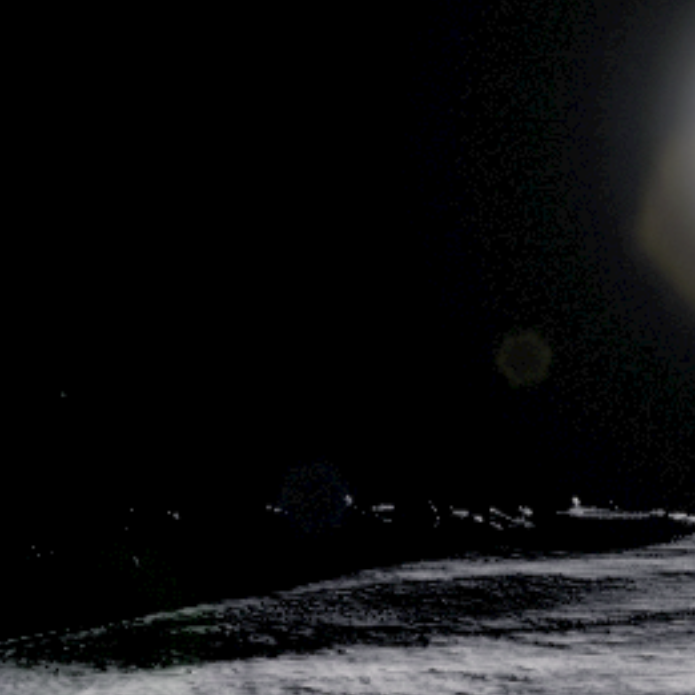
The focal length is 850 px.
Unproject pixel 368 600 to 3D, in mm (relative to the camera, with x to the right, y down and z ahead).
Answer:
(1355, 14464, 45857)

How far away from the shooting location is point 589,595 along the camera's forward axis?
4139cm

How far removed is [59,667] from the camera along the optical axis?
122 feet

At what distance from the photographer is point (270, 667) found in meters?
29.9

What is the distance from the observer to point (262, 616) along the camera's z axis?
43.8 metres

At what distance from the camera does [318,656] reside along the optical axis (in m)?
32.0

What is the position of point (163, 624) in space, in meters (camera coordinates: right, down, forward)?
(-9.38, 15.04, 44.58)

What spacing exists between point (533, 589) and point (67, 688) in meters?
24.7

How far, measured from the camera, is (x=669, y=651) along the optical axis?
23.8 metres

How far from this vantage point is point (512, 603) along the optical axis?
41.3 meters

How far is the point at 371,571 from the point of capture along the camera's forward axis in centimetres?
6067

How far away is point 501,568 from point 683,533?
90.2 ft

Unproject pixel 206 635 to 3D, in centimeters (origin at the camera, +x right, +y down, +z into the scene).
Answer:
(-652, 1418, 4029)

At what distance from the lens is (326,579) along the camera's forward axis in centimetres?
5930
